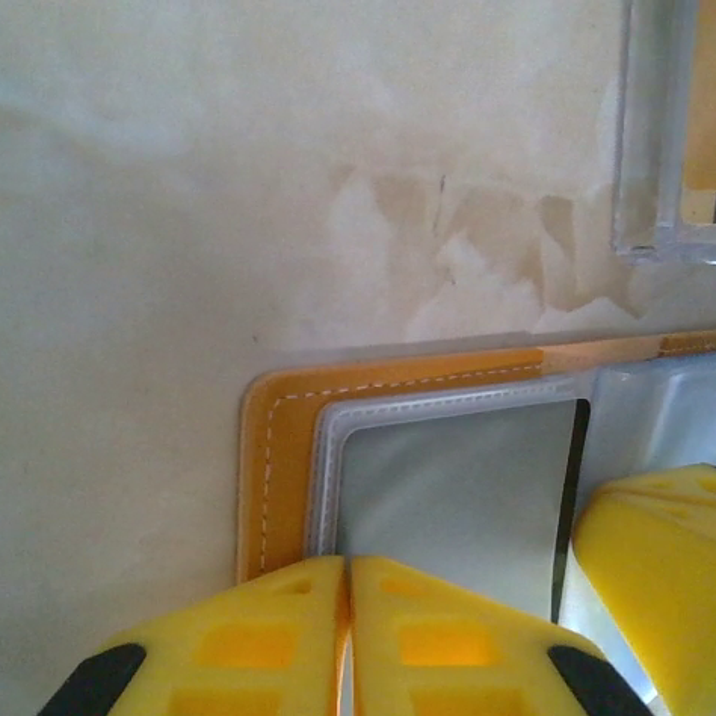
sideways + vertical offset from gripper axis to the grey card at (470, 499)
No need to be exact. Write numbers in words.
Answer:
Right two centimetres, up zero centimetres.
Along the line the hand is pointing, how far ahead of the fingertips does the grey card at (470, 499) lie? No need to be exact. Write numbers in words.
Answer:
Two centimetres.
